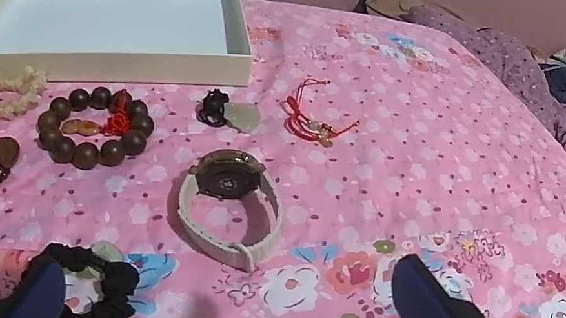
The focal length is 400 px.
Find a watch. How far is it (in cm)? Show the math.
Position in the image: (226, 173)
Endpoints: (208, 255), (255, 159)
Apparent size = sqrt((255 - 208)**2 + (255 - 159)**2) = 107 px
Real size ~ 6.8 cm
Depth = focal length * real size / apparent size = 400 * 6.8 / 107 = 25.4 cm
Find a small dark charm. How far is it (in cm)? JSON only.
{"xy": [212, 109], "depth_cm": 33.0}
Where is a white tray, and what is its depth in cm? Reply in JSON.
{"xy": [166, 28], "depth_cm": 46.0}
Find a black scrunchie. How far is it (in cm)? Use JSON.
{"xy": [119, 281], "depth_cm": 19.7}
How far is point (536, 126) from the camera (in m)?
0.386
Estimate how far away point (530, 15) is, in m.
1.235
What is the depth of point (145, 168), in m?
0.285
